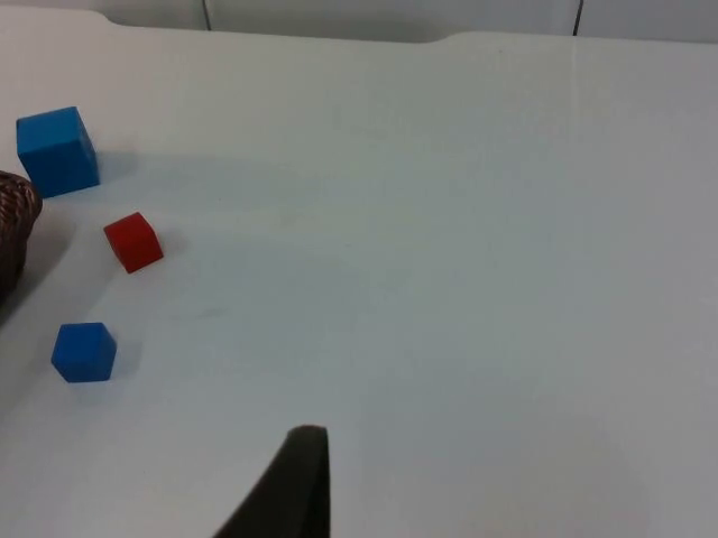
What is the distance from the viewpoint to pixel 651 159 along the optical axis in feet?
1.92

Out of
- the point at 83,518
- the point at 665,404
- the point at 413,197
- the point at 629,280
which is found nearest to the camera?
the point at 83,518

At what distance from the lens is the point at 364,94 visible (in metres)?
0.66

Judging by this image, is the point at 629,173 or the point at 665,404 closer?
the point at 665,404

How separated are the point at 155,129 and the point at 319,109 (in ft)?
0.50

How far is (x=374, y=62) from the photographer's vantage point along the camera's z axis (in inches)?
27.54

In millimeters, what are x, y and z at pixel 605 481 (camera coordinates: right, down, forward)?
(143, 112, 400)

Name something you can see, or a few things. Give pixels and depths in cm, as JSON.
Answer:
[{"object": "large blue cube", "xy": [57, 151], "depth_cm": 55.4}, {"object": "red cube", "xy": [134, 241], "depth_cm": 50.8}, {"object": "small blue cube", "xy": [84, 352], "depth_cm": 44.4}]

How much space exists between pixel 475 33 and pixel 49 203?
45.6 centimetres

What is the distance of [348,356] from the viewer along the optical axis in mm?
464

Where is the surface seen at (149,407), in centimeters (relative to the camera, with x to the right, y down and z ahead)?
(-13.5, 7.8, 44.5)

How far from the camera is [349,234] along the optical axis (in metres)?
0.54

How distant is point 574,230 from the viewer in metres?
0.53

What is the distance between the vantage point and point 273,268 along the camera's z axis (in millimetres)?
520

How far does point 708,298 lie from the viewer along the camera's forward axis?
1.590 feet

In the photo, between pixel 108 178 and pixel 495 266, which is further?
pixel 108 178

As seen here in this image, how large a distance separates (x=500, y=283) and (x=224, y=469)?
234 mm

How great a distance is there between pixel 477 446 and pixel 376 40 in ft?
1.67
